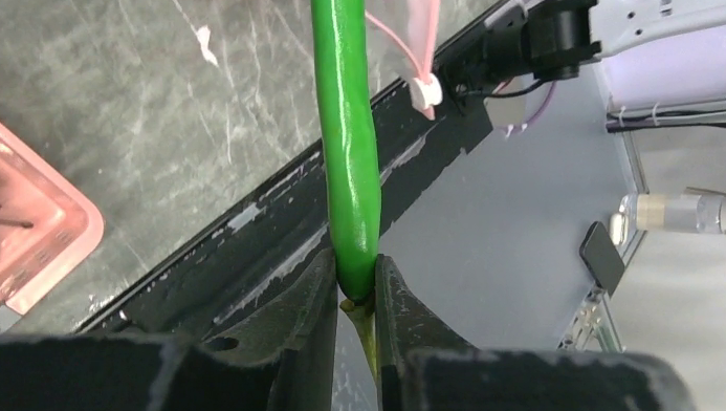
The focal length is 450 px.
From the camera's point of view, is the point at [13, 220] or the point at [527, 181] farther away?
the point at [527, 181]
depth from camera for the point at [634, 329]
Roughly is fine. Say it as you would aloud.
one hundred fifty-one centimetres
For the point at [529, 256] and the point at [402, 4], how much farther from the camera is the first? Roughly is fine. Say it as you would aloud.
forty-seven centimetres
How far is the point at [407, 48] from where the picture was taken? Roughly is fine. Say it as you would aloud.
twenty centimetres
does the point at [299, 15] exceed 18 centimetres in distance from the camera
yes
